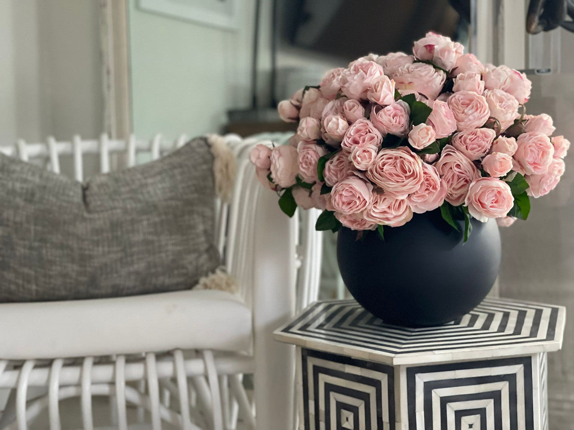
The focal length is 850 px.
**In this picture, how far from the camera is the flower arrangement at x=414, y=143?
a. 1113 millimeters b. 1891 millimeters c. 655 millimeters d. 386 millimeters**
a

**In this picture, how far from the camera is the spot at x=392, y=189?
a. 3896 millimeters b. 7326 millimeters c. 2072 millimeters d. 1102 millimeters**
d

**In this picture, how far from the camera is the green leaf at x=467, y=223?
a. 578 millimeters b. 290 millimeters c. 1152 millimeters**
c

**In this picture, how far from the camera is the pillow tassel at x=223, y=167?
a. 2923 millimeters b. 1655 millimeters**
b

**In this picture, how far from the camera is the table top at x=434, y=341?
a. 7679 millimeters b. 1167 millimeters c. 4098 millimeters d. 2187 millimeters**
b

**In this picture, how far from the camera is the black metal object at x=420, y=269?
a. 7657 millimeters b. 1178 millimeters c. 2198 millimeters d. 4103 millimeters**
b

